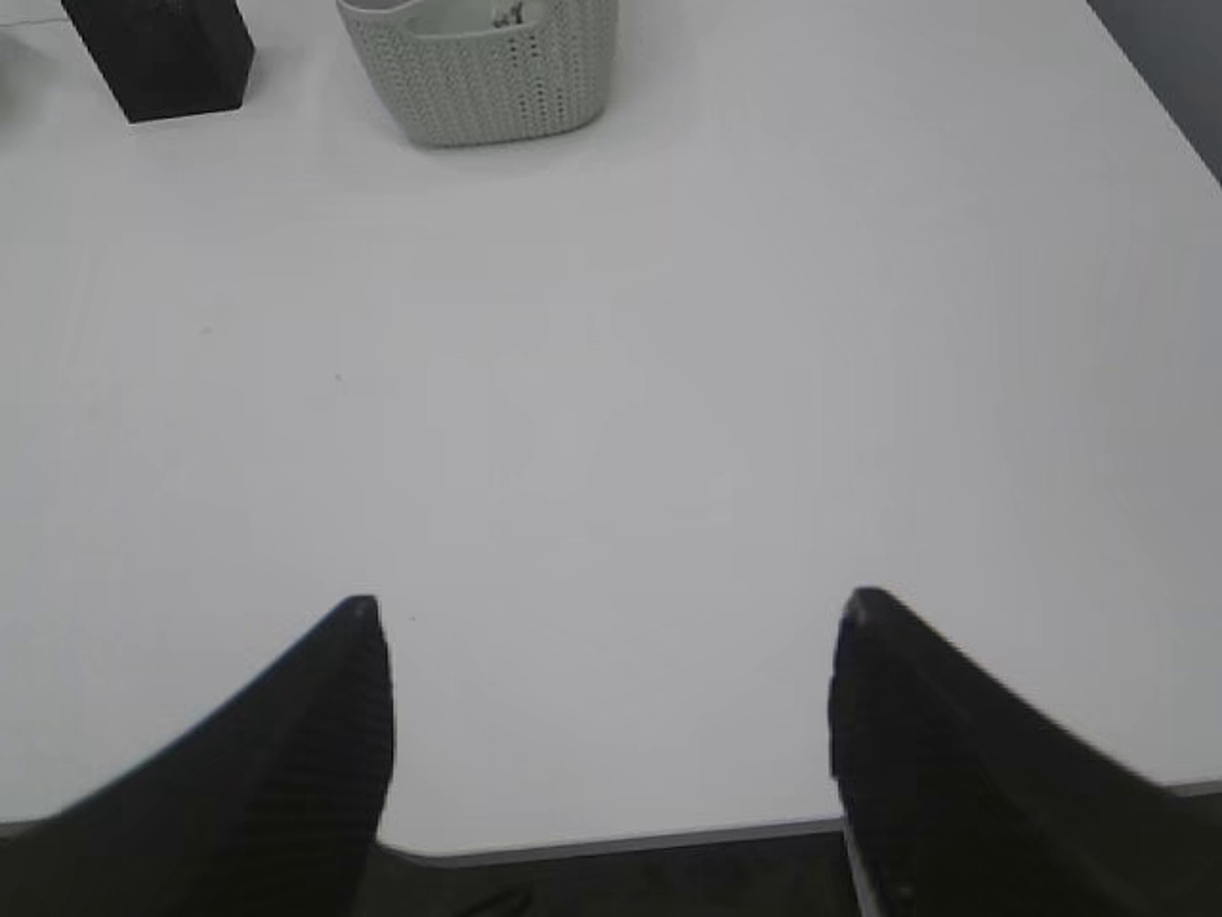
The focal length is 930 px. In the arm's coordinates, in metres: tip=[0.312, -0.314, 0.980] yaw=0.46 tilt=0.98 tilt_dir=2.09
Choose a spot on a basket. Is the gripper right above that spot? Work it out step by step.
Basket: at (461, 81)
Where the gripper would land: (657, 855)
Error right in the picture ~ -0.090 m
Error up in the picture ~ 0.379 m
Picture right, in the arm's axes = (cos(yaw), sin(yaw)) = (cos(0.46), sin(0.46)) = (0.896, 0.444)
Picture up, in the arm's axes = (-sin(yaw), cos(yaw)) = (-0.444, 0.896)
Move = error right * picture right + error up * picture up = -0.090 * (0.896, 0.444) + 0.379 * (-0.444, 0.896) = (-0.249, 0.300) m
Target = tip + move = (0.312, -0.314) + (-0.249, 0.300) = (0.063, -0.014) m
Length of the move = sqrt((-0.249)**2 + 0.300**2) = 0.390 m
Lined up (within 0.02 m)? 0.390 >= 0.02, so no
